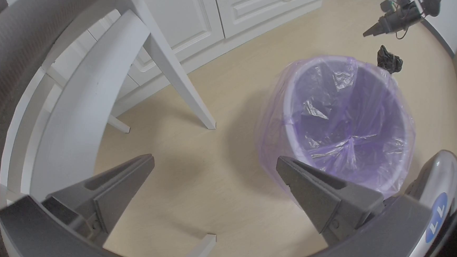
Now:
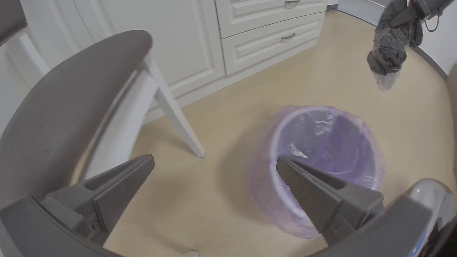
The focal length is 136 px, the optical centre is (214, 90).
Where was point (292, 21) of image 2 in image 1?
out of view
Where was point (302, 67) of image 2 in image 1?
[308, 28]
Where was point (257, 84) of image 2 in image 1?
[261, 47]
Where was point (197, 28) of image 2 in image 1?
out of view
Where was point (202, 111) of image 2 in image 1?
[202, 79]
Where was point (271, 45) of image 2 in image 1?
[273, 3]
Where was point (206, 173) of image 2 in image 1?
[211, 145]
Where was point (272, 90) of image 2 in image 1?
[277, 52]
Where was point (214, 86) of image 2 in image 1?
[213, 52]
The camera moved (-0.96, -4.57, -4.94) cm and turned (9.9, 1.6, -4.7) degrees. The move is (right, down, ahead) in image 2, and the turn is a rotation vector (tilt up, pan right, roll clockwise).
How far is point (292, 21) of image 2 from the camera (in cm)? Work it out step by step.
In image 1: out of view, so can't triangulate
Depth ≈ 60.2 cm
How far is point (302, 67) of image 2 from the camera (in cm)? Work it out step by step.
In image 1: (308, 28)
Lens distortion: too large to triangulate
Depth ≈ 70.9 cm
